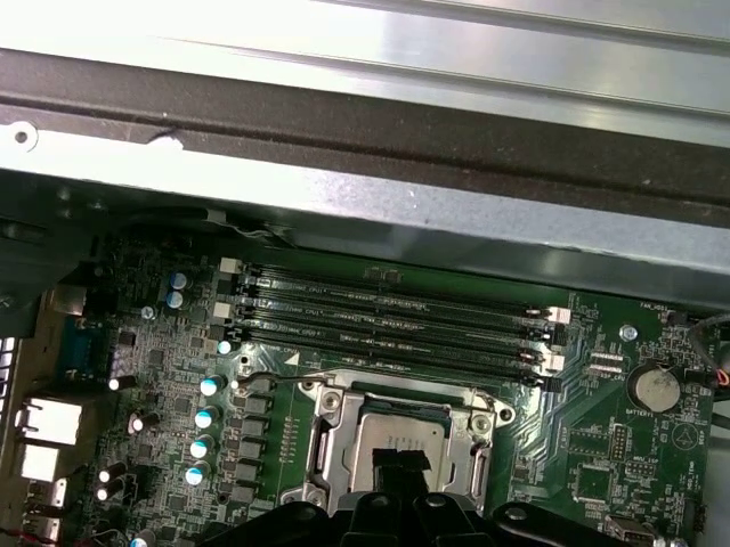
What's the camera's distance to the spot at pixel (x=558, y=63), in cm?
24.0 centimeters.
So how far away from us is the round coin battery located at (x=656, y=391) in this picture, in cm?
20.5 centimeters.
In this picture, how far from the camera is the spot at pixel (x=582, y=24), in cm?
24.0 centimeters.
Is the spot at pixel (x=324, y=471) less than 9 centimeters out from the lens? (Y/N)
N.
